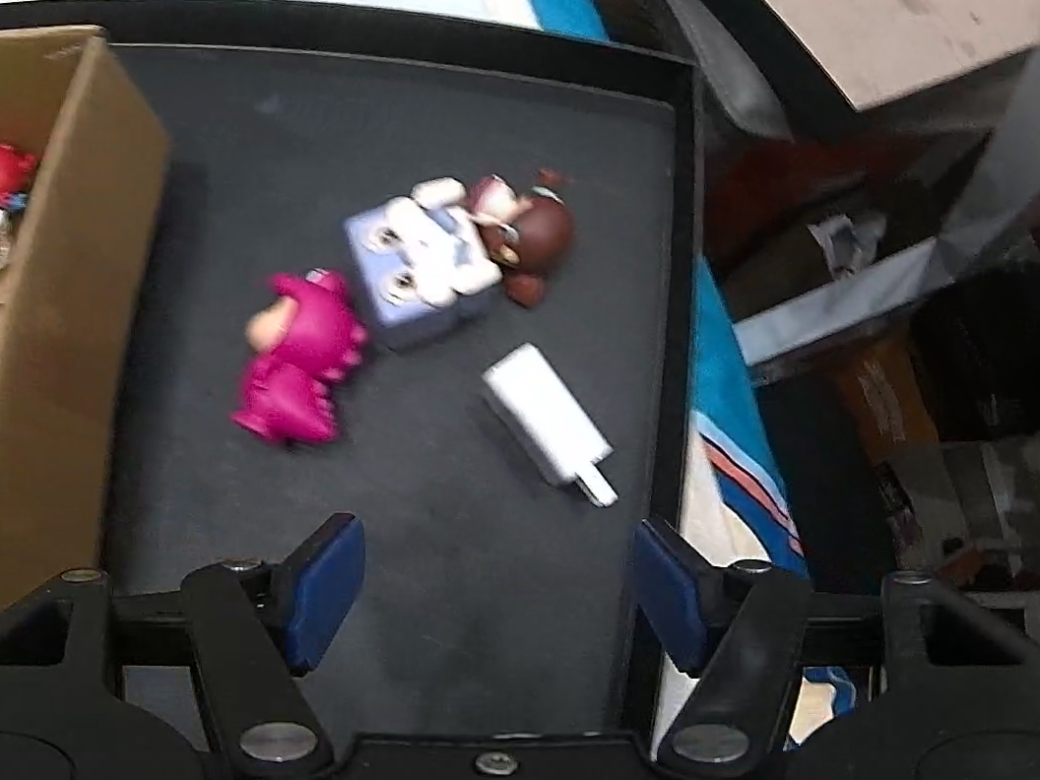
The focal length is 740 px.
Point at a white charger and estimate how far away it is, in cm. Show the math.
Pixel: (546, 424)
Edges: (500, 359), (610, 505)
Apparent span = √((610 − 500)² + (505 − 359)²) = 183 px
True span ≈ 6.7 cm
Distance = focal length × true span ÷ apparent span = 740 × 6.7 ÷ 183 = 27.1 cm
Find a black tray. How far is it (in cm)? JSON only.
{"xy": [437, 493], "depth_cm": 28.4}
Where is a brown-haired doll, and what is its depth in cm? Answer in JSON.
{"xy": [526, 237], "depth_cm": 28.3}
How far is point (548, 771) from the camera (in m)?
0.055
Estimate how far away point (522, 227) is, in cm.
28.3
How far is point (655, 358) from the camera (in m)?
0.306
